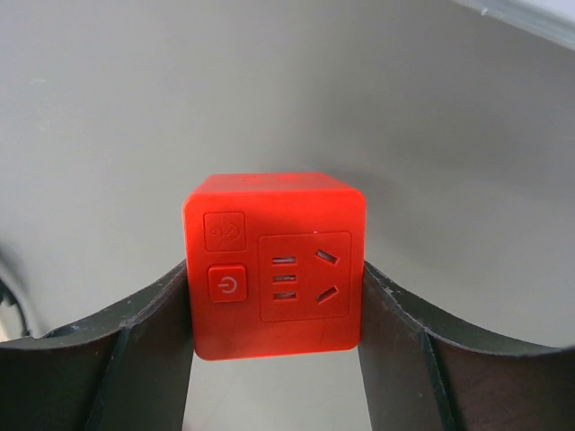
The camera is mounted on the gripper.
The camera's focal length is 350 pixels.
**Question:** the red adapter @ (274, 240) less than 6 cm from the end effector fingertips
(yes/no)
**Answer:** yes

